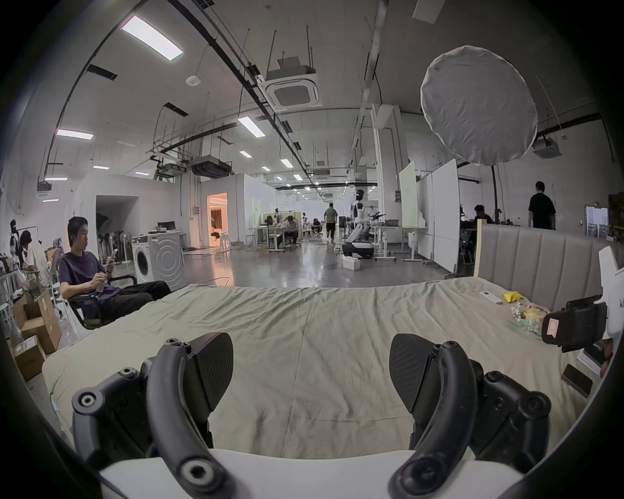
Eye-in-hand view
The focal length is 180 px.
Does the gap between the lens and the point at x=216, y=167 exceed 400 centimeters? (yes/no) Yes.
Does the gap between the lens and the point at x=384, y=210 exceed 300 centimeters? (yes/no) Yes.
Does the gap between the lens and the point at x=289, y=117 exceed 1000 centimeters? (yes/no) No.
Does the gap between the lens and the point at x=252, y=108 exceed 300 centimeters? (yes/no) Yes.
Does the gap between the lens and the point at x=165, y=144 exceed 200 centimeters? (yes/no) Yes.
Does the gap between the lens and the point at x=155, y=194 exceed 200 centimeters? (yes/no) Yes.
